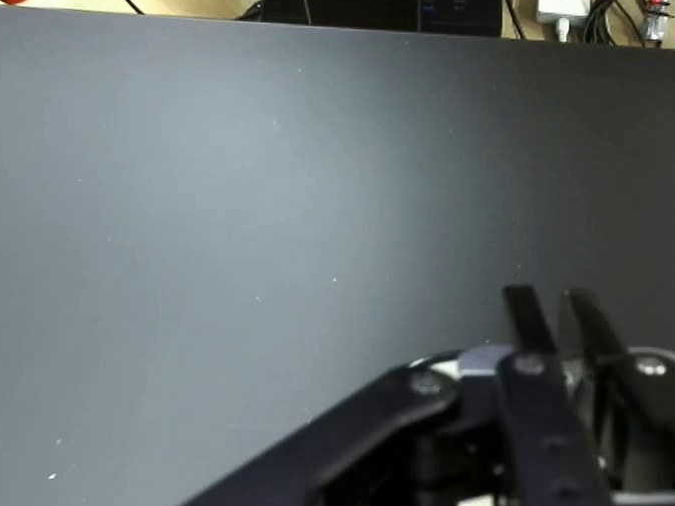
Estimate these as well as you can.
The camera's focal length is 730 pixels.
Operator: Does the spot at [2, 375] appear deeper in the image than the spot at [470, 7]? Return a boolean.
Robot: false
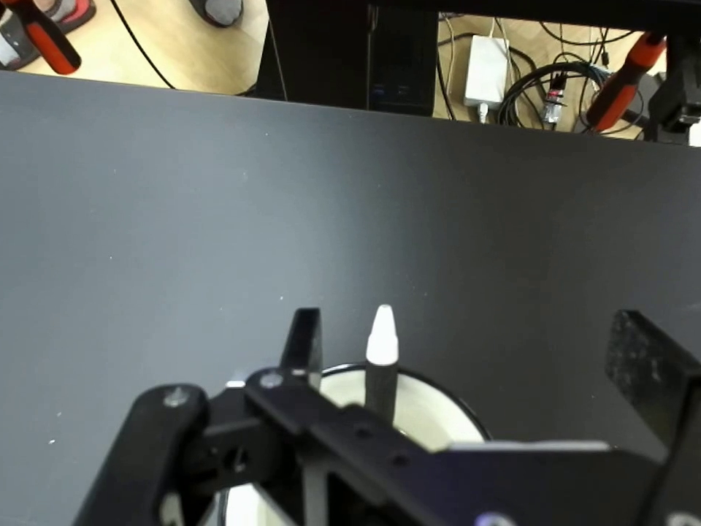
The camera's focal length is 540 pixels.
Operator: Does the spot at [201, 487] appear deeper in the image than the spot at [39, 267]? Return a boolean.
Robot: false
